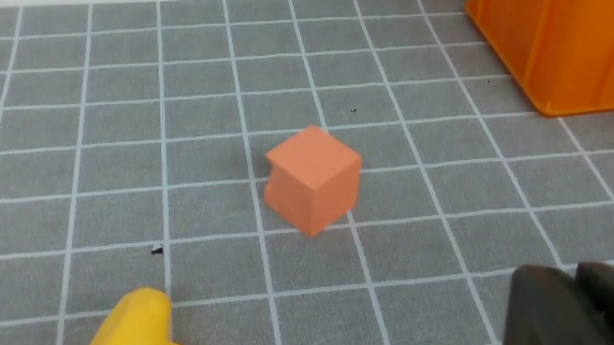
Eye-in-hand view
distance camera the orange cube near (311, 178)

37 centimeters.

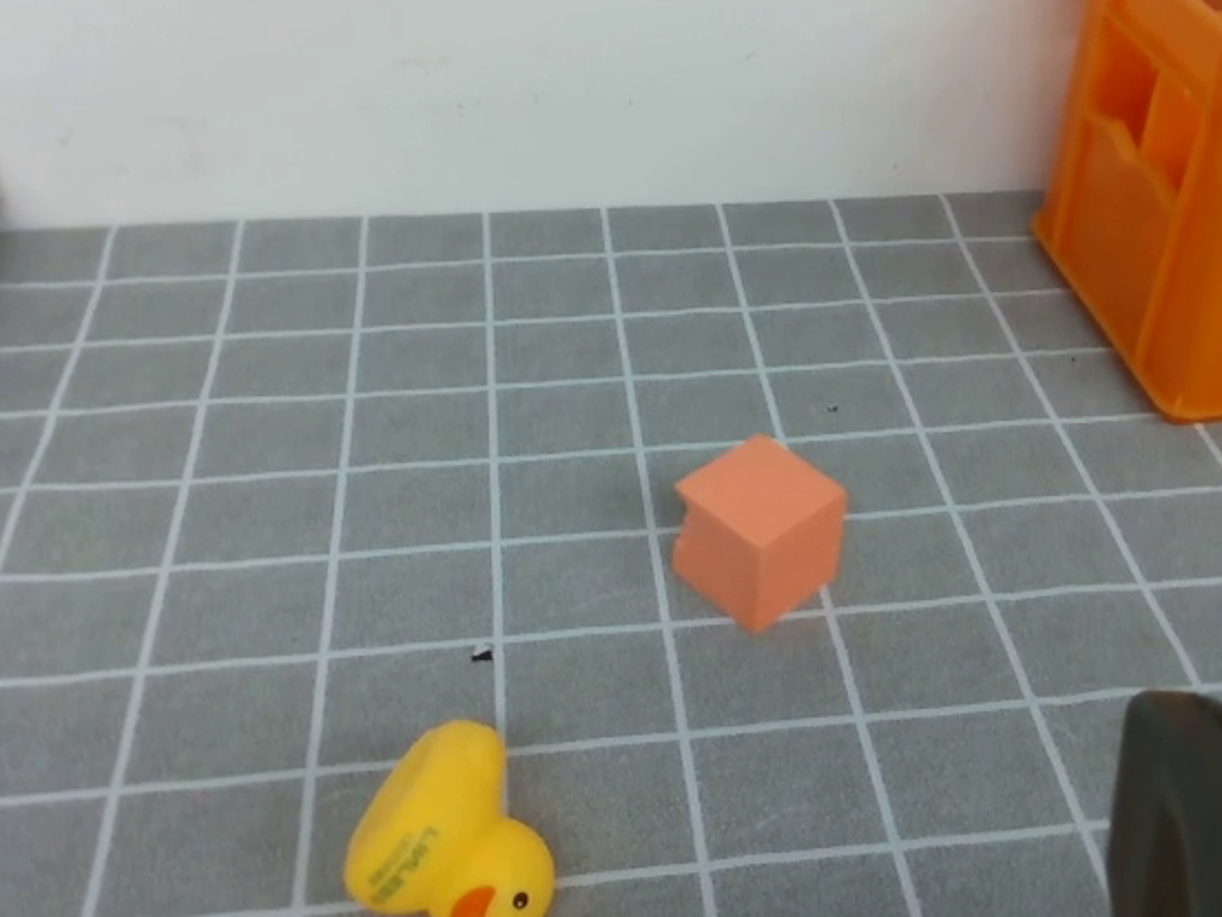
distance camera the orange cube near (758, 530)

37 centimeters.

